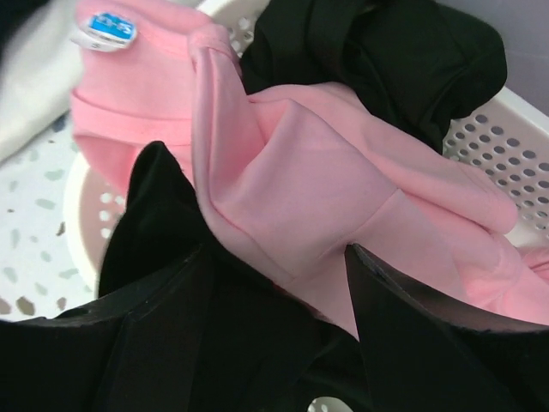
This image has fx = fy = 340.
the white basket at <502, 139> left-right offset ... right by 137 mm
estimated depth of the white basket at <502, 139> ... 205 mm
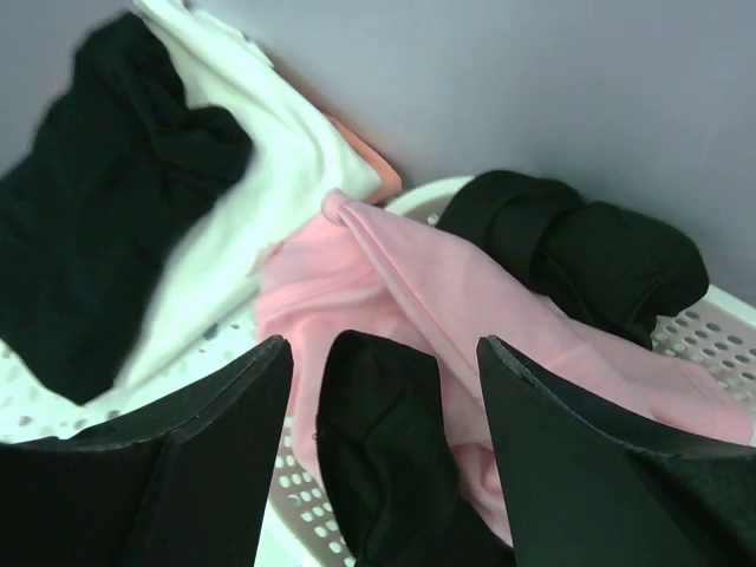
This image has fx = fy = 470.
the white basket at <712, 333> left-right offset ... right by 179 mm
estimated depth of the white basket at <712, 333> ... 251 mm
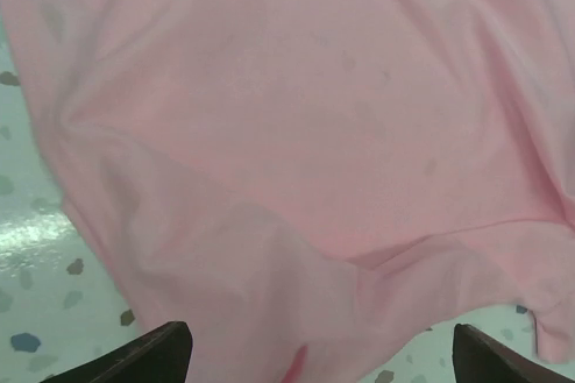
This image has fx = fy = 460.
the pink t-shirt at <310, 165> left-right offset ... left by 16 mm
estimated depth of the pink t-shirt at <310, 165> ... 338 mm
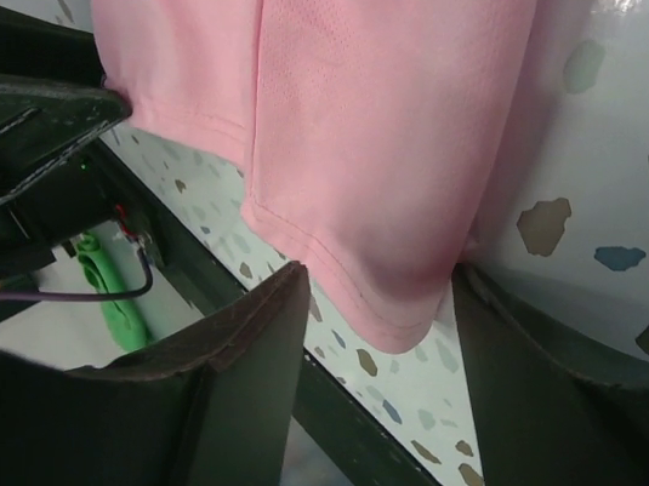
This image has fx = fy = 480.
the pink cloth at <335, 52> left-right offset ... left by 12 mm
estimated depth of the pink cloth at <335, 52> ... 129 mm
